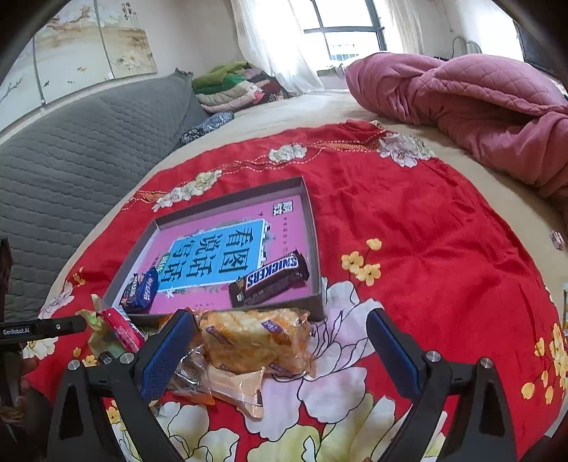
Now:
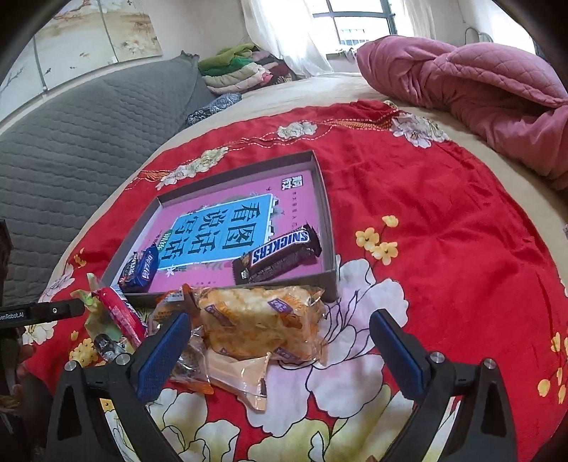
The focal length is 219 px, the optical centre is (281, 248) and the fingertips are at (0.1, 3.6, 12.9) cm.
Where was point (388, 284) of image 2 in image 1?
[371, 304]
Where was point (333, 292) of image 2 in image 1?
[320, 313]
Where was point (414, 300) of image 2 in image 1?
[395, 318]
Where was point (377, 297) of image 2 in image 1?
[360, 316]
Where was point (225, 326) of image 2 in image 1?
[224, 344]
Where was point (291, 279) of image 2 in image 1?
[281, 302]
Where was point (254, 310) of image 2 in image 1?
[249, 331]
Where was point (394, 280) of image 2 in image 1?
[376, 300]
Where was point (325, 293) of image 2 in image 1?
[311, 314]
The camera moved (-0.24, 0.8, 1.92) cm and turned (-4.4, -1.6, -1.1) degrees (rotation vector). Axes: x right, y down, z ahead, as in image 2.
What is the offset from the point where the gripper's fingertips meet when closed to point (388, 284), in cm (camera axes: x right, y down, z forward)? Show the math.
In image 1: (371, 304)
Lens distortion: too large to triangulate
Depth by eye ≈ 15.1 cm
Right of the camera ≈ 8.2 cm
Down from the camera ≈ 2.7 cm
From the fingertips = (right, down, depth) - fingertips = (8.2, 2.7, 15.1) - (0.1, 3.6, 12.9) = (8.1, -0.9, 2.2) cm
If I closed now, would that point be between the fingertips? no
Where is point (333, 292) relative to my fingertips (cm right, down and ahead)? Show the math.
In image 1: (320, 313)
Lens distortion: small
Without the rotation = (320, 313) rotated by (4.4, 1.6, 1.1) degrees = (324, 296)
Parallax in x = 324 - 333 = -9 px, too small to triangulate
Depth by eye ≈ 16.1 cm
Right of the camera = (x - centre x) * depth / focal length = (333 - 281) * 16.1 / 219 = 3.8 cm
Down from the camera = (y - centre y) * depth / focal length = (292 - 248) * 16.1 / 219 = 3.2 cm
From the fingertips = (right, down, depth) - fingertips = (3.8, 3.2, 16.1) - (0.1, 3.6, 12.9) = (3.7, -0.4, 3.2) cm
If I closed now, would that point be between the fingertips? no
